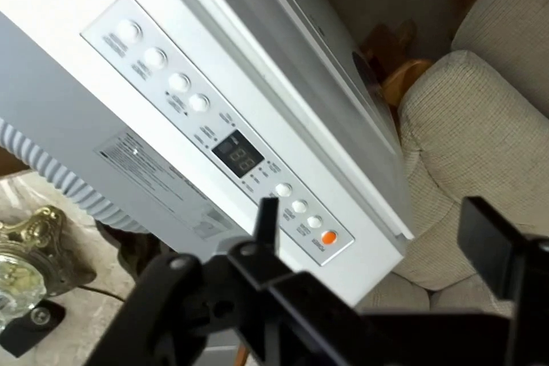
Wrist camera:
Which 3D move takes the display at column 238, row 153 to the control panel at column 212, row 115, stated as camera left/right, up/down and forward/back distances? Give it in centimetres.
1.9 left, then 3.1 up, then 2.1 back

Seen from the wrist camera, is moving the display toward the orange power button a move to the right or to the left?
right

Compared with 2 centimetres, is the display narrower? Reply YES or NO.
NO.

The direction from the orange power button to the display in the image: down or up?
up

